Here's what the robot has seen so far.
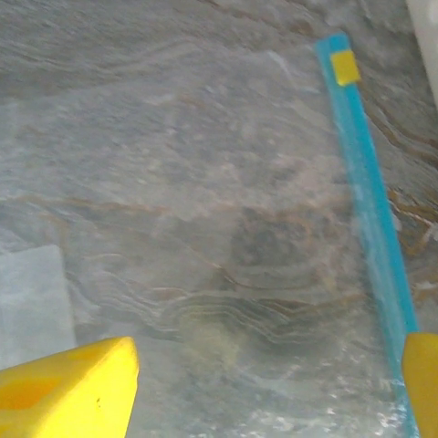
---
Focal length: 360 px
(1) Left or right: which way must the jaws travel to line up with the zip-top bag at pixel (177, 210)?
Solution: left
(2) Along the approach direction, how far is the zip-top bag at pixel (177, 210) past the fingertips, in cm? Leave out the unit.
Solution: 7.2
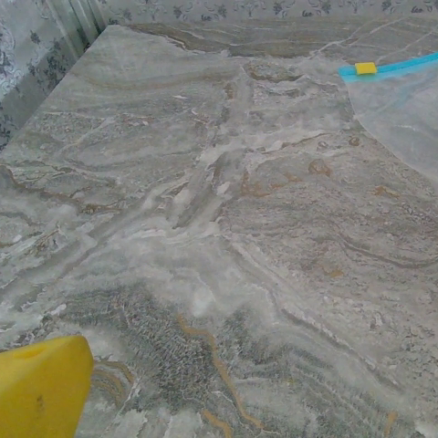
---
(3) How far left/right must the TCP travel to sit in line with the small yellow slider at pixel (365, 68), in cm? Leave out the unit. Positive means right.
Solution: 8.0
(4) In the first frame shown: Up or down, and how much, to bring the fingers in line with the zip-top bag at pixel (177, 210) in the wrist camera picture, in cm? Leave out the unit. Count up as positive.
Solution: 0.9
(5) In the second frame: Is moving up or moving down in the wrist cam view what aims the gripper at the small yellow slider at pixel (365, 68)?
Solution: up
